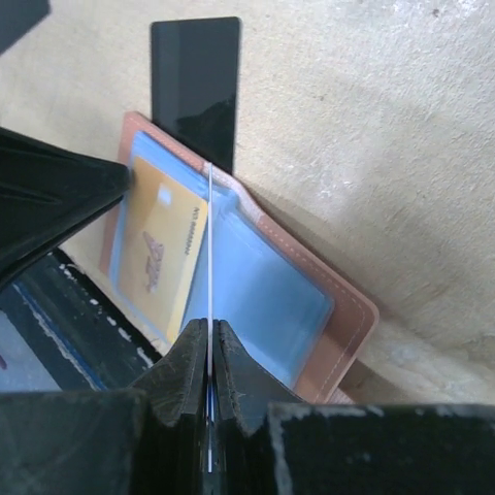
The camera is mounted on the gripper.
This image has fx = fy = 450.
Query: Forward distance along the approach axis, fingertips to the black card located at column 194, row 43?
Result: 112 mm
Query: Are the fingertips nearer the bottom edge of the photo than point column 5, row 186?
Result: yes
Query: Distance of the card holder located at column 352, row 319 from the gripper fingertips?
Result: 52 mm
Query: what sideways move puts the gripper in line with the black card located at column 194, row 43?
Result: 7 mm to the left
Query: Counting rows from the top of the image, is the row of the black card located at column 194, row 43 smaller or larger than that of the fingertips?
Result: smaller
